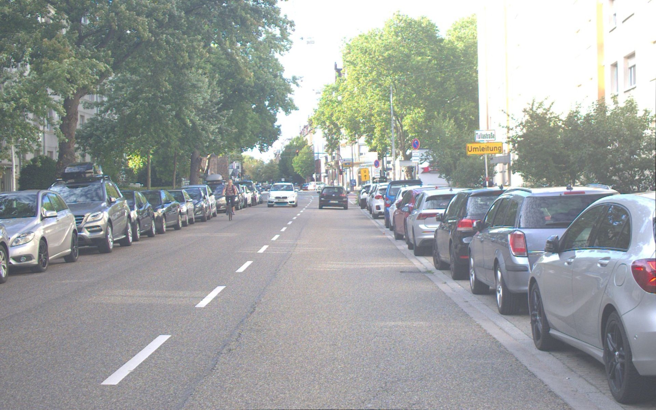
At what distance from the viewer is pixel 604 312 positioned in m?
8.12

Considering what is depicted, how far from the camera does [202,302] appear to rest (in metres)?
15.4

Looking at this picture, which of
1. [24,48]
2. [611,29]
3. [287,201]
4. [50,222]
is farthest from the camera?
[287,201]

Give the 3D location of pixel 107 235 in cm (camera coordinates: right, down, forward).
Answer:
(-502, 80, 2690)

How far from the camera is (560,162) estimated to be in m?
45.9

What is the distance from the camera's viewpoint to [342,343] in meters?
11.3

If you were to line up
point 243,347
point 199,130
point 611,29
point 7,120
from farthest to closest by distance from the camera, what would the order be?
point 199,130, point 611,29, point 7,120, point 243,347

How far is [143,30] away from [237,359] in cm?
3549

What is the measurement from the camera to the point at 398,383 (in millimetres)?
9086

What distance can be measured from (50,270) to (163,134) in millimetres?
42938

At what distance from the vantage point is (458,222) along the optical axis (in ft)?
68.4

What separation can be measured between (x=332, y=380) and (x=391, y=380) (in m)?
0.46

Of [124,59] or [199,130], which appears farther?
[199,130]

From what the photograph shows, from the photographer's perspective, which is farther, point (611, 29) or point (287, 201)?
point (287, 201)

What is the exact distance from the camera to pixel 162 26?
1810 inches

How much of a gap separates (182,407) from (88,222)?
759 inches

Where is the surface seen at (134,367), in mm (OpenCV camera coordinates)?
(-1597, 1385, 9772)

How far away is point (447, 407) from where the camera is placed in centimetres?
810

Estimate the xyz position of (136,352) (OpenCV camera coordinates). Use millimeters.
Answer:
(-1730, 1379, 10702)

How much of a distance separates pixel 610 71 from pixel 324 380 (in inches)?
1806

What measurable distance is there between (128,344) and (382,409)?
385 cm

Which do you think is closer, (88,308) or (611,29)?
(88,308)

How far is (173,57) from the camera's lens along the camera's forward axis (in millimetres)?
45317
